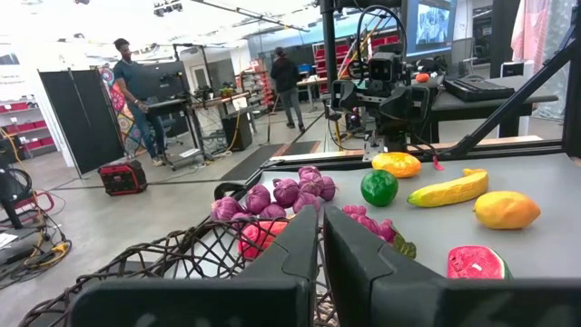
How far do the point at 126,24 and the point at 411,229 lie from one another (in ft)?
18.405

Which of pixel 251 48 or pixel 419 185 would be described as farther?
pixel 251 48

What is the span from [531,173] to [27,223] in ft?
12.027

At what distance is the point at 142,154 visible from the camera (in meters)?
4.479

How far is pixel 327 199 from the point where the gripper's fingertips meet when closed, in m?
0.420

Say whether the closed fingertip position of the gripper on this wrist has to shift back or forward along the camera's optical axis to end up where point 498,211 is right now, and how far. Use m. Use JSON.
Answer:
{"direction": "forward", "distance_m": 0.234}

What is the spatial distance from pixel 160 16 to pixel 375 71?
532.2 cm

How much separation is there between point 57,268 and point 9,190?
1014 mm

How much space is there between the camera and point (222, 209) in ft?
1.688

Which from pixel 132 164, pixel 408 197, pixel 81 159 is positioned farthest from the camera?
pixel 81 159

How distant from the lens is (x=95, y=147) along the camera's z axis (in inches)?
171.12

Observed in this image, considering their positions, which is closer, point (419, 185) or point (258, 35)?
point (419, 185)

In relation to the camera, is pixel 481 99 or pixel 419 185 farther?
pixel 481 99

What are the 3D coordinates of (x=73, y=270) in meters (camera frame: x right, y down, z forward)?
(-1.563, 0.738, 2.065)

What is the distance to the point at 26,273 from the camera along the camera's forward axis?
7.105 ft

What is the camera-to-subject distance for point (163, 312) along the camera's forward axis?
36 mm

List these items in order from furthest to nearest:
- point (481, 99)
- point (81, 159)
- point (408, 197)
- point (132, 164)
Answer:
point (81, 159) → point (132, 164) → point (481, 99) → point (408, 197)

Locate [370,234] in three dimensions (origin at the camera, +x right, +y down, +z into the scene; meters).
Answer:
(0.021, 0.018, 0.079)

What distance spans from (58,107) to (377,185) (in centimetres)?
486.9

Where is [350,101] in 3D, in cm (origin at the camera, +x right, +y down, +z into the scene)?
(10.9, -12.2, 55.4)

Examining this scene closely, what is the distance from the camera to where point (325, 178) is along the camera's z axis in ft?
1.740

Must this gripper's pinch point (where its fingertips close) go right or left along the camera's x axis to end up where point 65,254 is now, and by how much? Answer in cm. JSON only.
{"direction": "left", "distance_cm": 181.0}

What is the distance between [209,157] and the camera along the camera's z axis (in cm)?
376.8

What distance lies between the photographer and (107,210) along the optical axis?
116.66 inches

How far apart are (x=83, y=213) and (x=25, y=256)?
660mm

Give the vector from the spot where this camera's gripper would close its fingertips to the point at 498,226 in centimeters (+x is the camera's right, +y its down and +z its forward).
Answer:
(23.5, 5.3, 23.8)

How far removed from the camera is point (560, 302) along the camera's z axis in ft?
0.116
